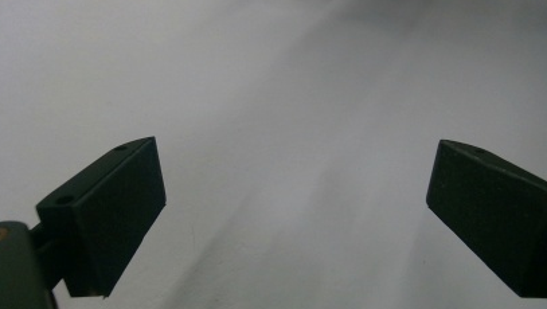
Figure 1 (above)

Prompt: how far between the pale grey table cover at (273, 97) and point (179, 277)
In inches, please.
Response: 4.7 in

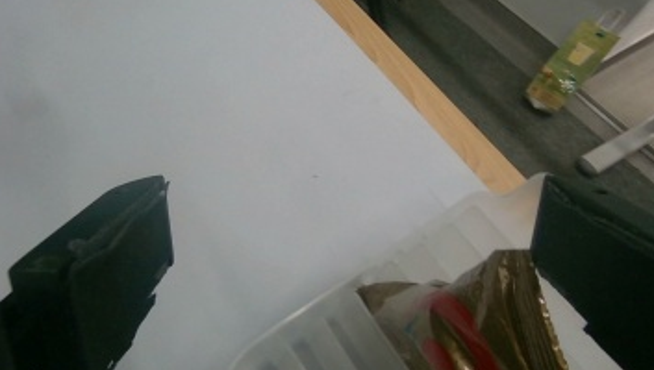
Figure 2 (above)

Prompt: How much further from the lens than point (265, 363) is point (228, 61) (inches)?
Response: 5.1 in

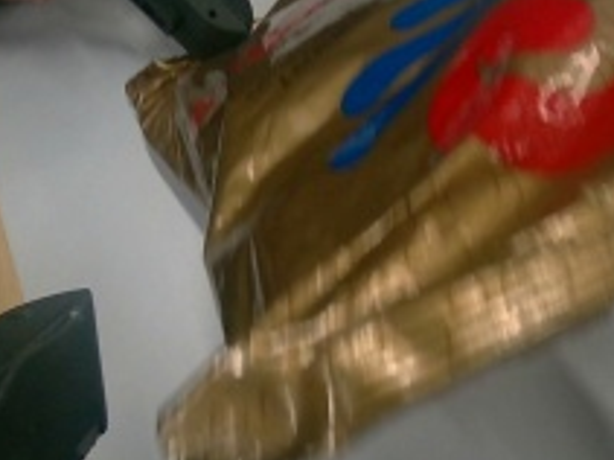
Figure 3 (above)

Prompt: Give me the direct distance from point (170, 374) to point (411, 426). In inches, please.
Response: 2.6 in

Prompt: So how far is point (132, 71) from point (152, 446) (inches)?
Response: 5.4 in

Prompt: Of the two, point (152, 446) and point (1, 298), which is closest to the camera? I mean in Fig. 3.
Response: point (152, 446)

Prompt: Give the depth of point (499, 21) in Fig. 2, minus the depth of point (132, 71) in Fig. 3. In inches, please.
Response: 48.1 in

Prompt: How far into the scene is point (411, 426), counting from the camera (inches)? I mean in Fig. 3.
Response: 5.5 in

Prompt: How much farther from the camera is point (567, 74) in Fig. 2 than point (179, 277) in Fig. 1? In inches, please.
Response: 42.5 in

